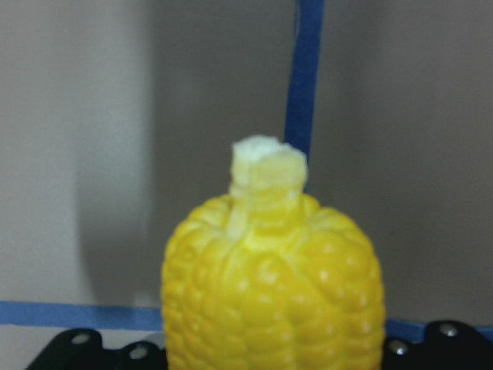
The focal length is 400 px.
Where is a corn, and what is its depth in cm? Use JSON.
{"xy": [273, 284], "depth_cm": 9.2}
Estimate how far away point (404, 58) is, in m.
0.15
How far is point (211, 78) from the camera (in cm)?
14.7
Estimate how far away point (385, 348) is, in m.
0.11
